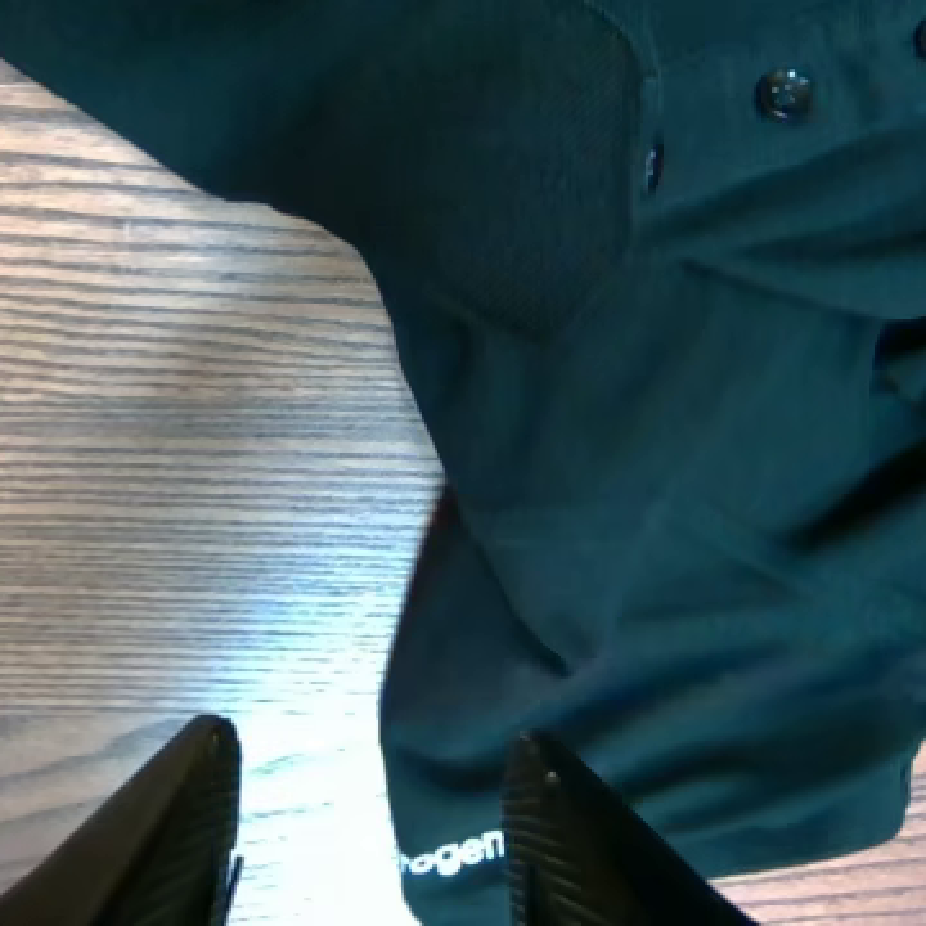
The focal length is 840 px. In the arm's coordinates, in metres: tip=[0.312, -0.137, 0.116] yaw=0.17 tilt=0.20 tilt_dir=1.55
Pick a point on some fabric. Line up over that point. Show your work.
Fabric: at (796, 348)
Spot straight below the gripper: (356, 470)
Gap right in the picture ~ 0.104 m
Gap up in the picture ~ 0.033 m
Picture right, in the arm's axes = (cos(yaw), sin(yaw)) = (cos(0.17), sin(0.17)) = (0.986, 0.169)
Picture up, in the arm's axes = (-sin(yaw), cos(yaw)) = (-0.169, 0.986)
Move = gap right * picture right + gap up * picture up = 0.104 * (0.986, 0.169) + 0.033 * (-0.169, 0.986) = (0.097, 0.050) m
Goal = tip + move = (0.312, -0.137) + (0.097, 0.050) = (0.409, -0.087) m
Length of the move = sqrt(0.097**2 + 0.050**2) = 0.109 m
Lined up to begin with (within 0.02 m)? 0.109 >= 0.02, so no
